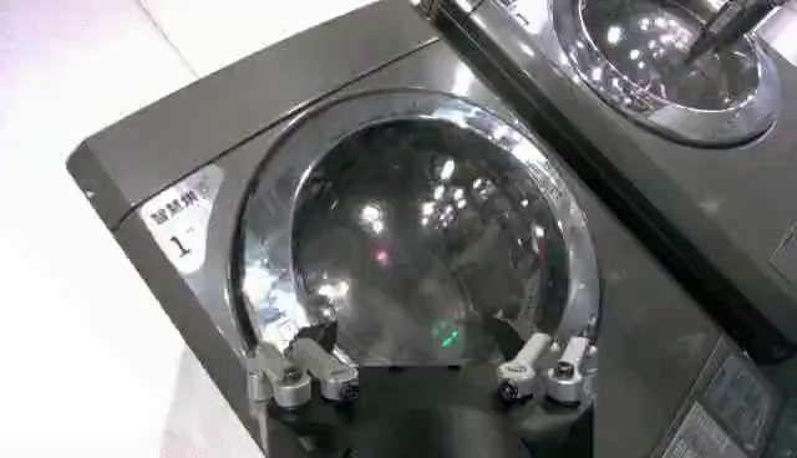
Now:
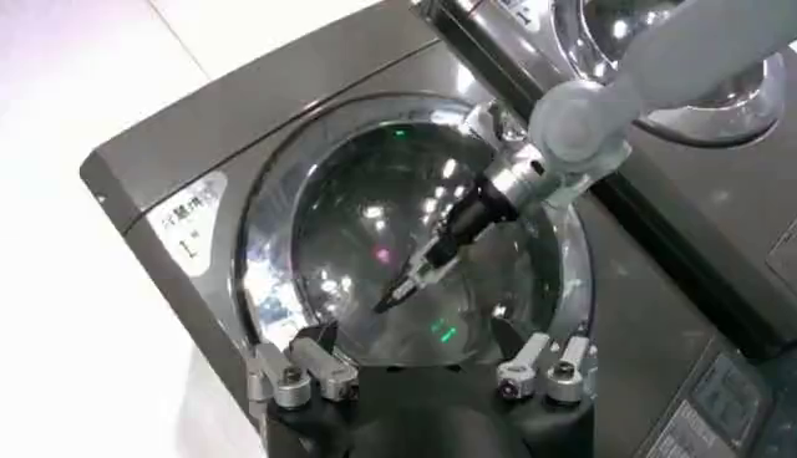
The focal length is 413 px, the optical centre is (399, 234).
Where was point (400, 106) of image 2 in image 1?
[400, 103]
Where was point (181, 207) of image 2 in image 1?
[174, 202]
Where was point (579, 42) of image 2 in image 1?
[579, 44]
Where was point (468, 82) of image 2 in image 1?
[469, 81]
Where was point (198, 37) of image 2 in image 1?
[191, 41]
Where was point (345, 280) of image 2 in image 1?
[345, 281]
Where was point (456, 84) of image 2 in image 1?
[456, 82]
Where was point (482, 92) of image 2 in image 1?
[483, 92]
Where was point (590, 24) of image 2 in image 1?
[589, 26]
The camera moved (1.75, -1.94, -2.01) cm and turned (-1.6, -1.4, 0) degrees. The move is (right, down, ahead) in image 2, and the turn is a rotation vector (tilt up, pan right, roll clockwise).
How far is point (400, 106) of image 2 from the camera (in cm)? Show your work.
Match in image 1: (400, 103)
Lens distortion: small
With the camera's turn undone = (400, 103) rotated by (1.6, 1.4, 0) degrees = (410, 90)
Parallax in y = 90 - 106 = -16 px
Pixels from centre = 90 - 234 = -144 px
Depth = (focal length * move down - pixels from centre * move ahead) / parallax = (413 * (-1.94) - (-144) * (-2.01)) / (-16) = (-801.22 - 289.44) / (-16) = -1090.66 / (-16) = 68.2 cm
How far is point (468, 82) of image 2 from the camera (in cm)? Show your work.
Match in image 1: (469, 81)
Lens distortion: small
With the camera's turn undone = (469, 81) rotated by (1.6, 1.4, 0) degrees = (480, 67)
Parallax in y = 67 - 82 = -15 px
Pixels from centre = 67 - 234 = -167 px
Depth = (focal length * move down - pixels from centre * move ahead) / parallax = (413 * (-1.94) - (-167) * (-2.01)) / (-15) = (-801.22 - 335.67) / (-15) = -1136.89 / (-15) = 75.8 cm
